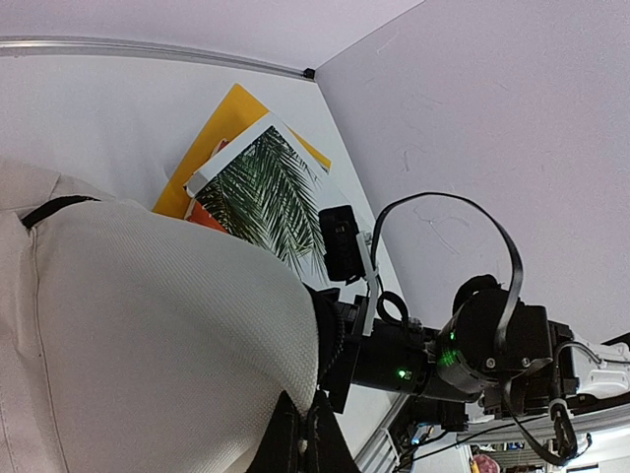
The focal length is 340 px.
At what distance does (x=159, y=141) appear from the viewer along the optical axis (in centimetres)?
39.2

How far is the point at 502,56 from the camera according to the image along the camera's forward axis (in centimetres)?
52.6

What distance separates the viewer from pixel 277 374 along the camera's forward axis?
0.098m

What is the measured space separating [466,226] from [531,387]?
0.517 metres

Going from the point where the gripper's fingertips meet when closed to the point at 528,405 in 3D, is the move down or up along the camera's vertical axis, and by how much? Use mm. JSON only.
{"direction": "down", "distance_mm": 78}

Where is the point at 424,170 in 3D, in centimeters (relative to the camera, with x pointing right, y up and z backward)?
(25.4, 12.8, -68.5)

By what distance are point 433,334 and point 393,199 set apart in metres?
0.538

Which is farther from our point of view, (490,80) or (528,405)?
(490,80)

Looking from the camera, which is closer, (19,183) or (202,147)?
(19,183)

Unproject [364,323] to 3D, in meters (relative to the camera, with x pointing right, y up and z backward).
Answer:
(0.040, -0.064, -0.224)

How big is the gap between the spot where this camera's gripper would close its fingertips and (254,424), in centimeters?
2.7

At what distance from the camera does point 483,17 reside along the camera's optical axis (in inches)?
20.51

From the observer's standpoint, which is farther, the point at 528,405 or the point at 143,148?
the point at 143,148

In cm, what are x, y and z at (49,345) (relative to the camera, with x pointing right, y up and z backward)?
(-19.8, -8.9, -19.6)

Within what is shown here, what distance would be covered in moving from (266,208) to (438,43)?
52.7 cm

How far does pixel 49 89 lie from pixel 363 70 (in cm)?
63.6

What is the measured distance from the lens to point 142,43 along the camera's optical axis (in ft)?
1.362

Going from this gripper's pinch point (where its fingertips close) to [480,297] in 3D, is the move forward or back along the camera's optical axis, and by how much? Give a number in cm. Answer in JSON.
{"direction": "forward", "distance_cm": 8.1}

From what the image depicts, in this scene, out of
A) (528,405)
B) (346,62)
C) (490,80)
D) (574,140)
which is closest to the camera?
(528,405)

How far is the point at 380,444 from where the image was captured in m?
0.510

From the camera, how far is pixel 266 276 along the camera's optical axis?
12.5cm

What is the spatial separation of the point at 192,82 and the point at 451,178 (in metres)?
0.531

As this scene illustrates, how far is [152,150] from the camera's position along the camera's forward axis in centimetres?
37.9

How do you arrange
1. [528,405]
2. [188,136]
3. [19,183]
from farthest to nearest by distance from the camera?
1. [188,136]
2. [19,183]
3. [528,405]

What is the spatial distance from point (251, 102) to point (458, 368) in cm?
51.4

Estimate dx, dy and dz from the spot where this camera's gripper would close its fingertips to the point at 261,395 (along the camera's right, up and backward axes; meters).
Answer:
(-0.016, -0.004, -0.010)

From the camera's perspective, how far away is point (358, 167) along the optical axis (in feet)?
2.526
